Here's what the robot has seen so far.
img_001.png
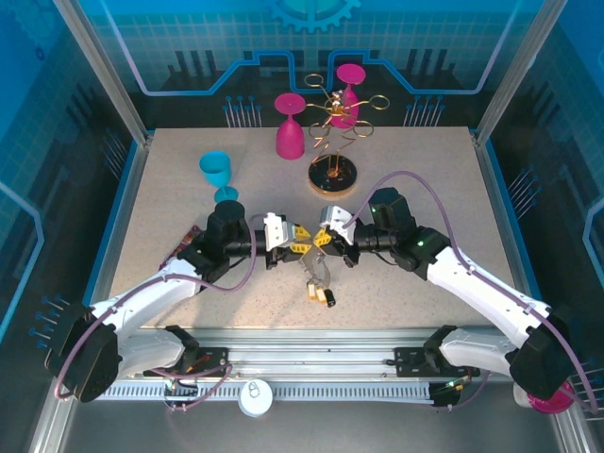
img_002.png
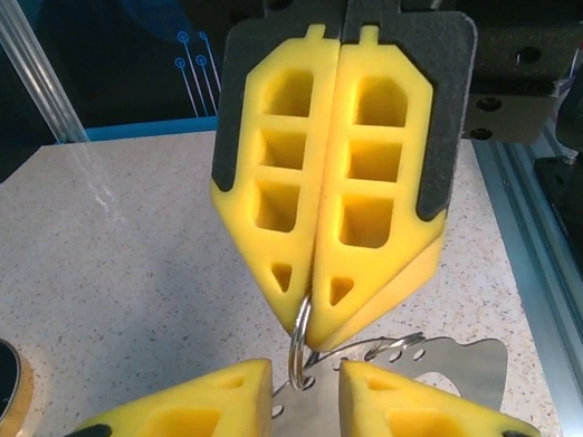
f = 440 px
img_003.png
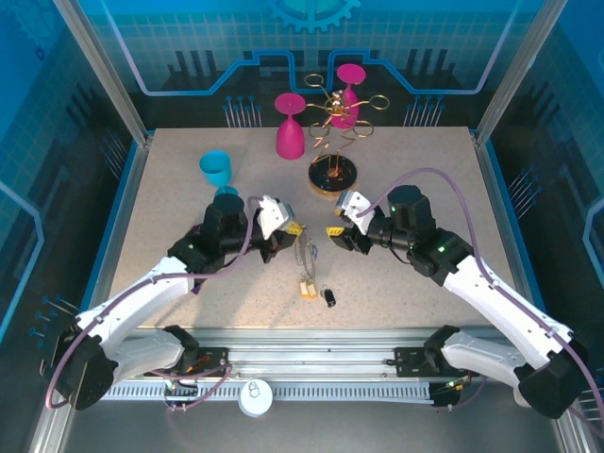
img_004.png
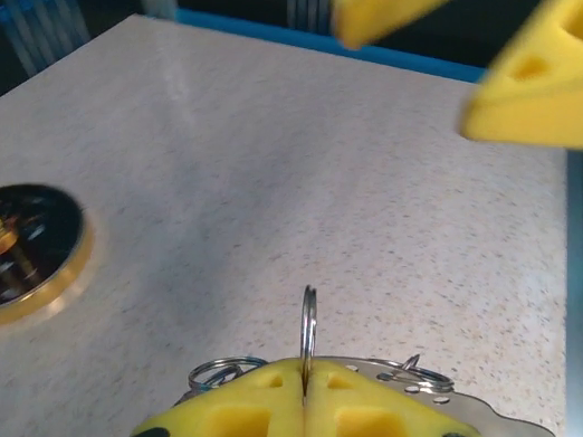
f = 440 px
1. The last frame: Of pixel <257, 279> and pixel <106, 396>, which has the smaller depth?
pixel <106, 396>
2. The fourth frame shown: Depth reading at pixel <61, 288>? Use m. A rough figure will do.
0.37
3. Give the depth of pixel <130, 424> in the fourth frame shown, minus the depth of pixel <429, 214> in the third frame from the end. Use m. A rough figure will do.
0.22
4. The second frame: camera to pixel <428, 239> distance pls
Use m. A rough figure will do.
0.08
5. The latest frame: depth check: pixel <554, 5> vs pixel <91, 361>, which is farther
pixel <91, 361>
